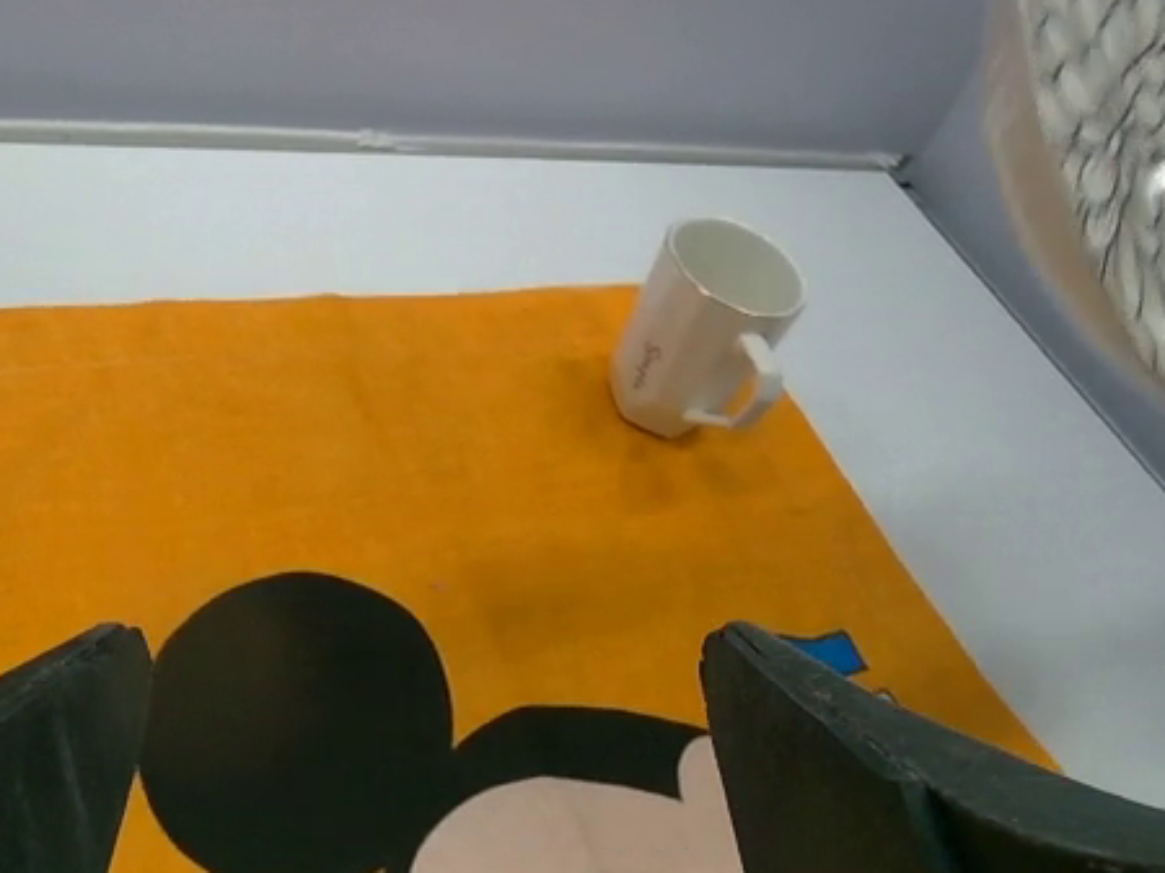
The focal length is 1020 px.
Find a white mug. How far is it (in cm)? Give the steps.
Location: (697, 371)
Edges: (673, 435), (754, 233)
Apparent size = sqrt((754 - 673)**2 + (435 - 233)**2) = 218 px
Real size ~ 12.2 cm
Distance = focal length * real size / apparent size = 1020 * 12.2 / 218 = 57.1 cm
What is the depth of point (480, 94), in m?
0.740
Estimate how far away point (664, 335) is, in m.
0.555
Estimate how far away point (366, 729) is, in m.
0.442
